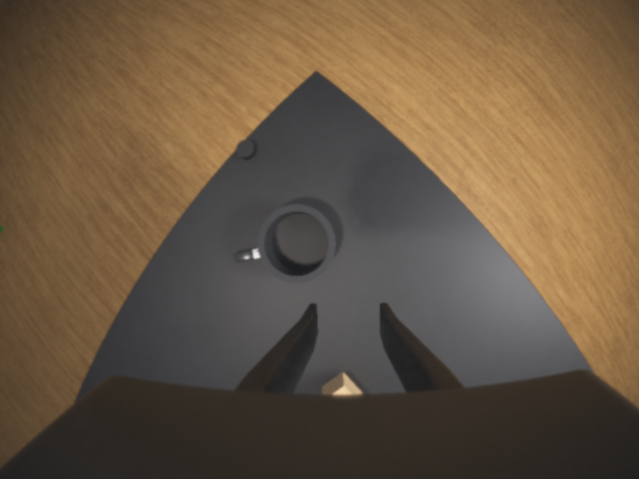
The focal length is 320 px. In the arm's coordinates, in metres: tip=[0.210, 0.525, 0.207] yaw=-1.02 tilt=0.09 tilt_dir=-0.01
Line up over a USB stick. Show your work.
USB stick: pixel (246, 255)
Spot straight below the gripper: (339, 268)
Error right in the image ≈ -0.123 m
Error up in the image ≈ 0.019 m
Image right, in the arm's axes = (cos(yaw), sin(yaw)) = (cos(-1.02), sin(-1.02)) = (0.523, -0.852)
Image up, in the arm's axes = (-sin(yaw), cos(yaw)) = (0.852, 0.523)
Move = error right × image right + error up × image up = -0.123 × (0.523, -0.852) + 0.019 × (0.852, 0.523) = (-0.048, 0.115) m
Target = tip + move = (0.210, 0.525) + (-0.048, 0.115) = (0.162, 0.640) m
Distance to move = √((-0.048)² + 0.115²) = 0.125 m
Lined up before moving (within 0.02 m)? 0.125 ≥ 0.02, so no
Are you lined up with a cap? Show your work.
Cap: pixel (246, 150)
Spot straight below the gripper: (339, 268)
Error right in the image ≈ -0.120 m
Error up in the image ≈ 0.160 m
Image right, in the arm's axes = (cos(yaw), sin(yaw)) = (cos(-1.02), sin(-1.02)) = (0.523, -0.852)
Image up, in the arm's axes = (-sin(yaw), cos(yaw)) = (0.852, 0.523)
Move = error right × image right + error up × image up = -0.120 × (0.523, -0.852) + 0.160 × (0.852, 0.523) = (0.074, 0.186) m
Target = tip + move = (0.210, 0.525) + (0.074, 0.186) = (0.284, 0.711) m
Distance to move = √(0.074² + 0.186²) = 0.200 m
Lined up (within 0.02 m)? 0.200 ≥ 0.02, so no
